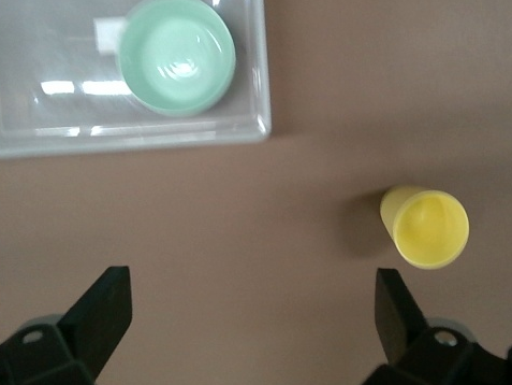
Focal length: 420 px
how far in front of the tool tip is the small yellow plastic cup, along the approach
approx. 11.7 in
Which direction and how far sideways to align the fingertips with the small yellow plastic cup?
right: 6.9 in
